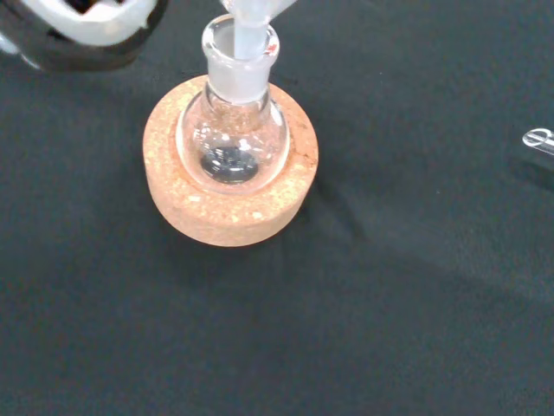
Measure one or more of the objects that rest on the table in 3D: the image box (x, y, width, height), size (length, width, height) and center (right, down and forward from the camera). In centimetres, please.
1. clear glass tube: [177, 15, 113, 179]; [4.8, 3.4, 9.1]; [-1.8, -2.9, 22.1] cm

